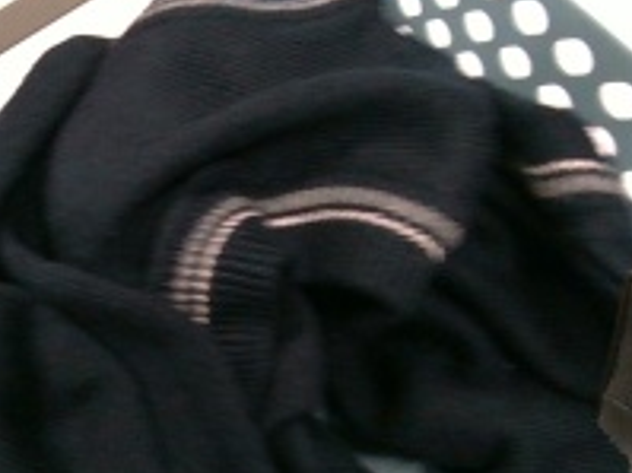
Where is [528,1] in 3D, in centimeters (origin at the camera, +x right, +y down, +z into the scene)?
(4.9, -5.5, 17.6)

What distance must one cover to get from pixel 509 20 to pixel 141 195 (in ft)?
0.336

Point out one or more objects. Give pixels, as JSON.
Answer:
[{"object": "garment", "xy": [239, 363]}]

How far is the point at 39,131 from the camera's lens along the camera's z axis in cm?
18.0

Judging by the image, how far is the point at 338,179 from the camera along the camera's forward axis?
0.172 metres

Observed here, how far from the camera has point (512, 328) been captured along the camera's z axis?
186 mm

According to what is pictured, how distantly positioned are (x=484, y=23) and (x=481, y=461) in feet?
0.378

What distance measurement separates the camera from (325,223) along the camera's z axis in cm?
16.9

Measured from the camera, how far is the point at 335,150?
0.174 metres

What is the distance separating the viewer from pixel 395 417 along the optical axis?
0.600 feet

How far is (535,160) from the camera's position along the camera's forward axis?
0.180m

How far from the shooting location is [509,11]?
184mm

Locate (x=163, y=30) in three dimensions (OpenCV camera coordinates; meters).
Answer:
(-0.043, -0.057, 0.190)

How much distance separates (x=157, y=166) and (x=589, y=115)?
0.341 ft

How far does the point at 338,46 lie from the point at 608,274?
9.5cm
